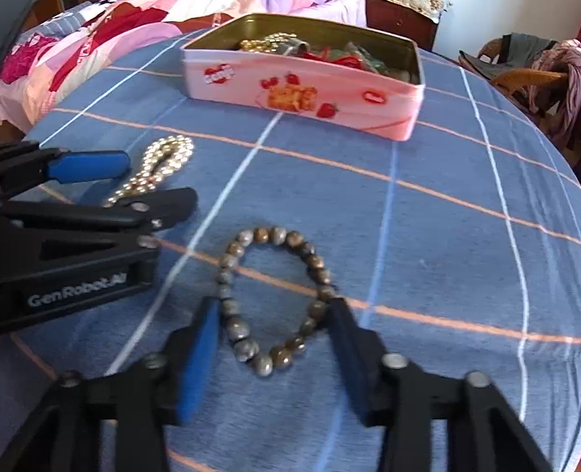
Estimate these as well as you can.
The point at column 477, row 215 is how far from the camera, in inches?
Somewhere near 6.5 in.
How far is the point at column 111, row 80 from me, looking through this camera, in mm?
It's 246 mm away.
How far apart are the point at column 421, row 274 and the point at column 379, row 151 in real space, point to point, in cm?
That's roughly 9.8 cm.
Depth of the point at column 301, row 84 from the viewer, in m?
It's about 0.195 m away.
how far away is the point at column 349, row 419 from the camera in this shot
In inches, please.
That's 3.8 in.
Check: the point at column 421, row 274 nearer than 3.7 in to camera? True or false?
false
